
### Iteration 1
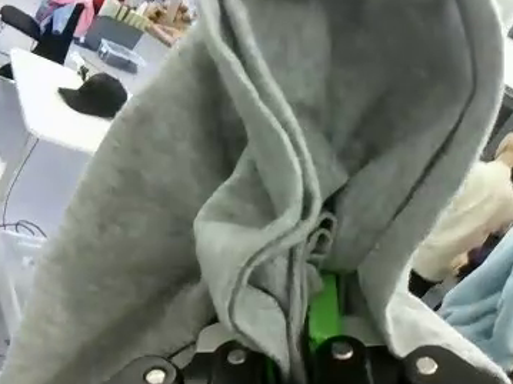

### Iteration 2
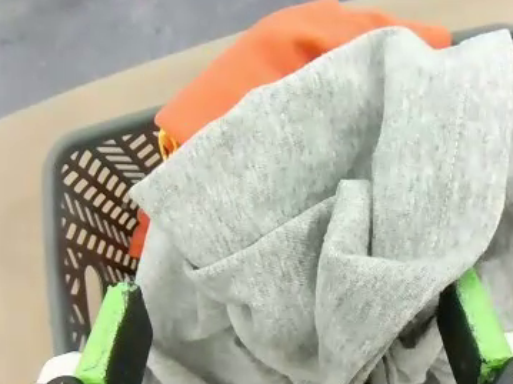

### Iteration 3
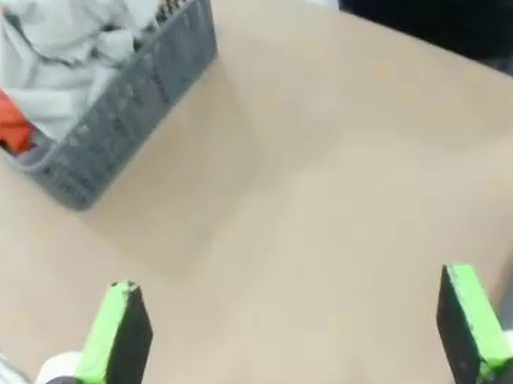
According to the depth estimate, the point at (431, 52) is 25 inches from the camera.
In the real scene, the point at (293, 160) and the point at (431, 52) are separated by 9 inches, point to point.
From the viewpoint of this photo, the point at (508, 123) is 22 inches away.
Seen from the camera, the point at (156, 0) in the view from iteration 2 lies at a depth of 66 inches.
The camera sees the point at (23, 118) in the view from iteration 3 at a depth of 23 inches.
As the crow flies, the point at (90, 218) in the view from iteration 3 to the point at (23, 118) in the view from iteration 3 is 6 inches.
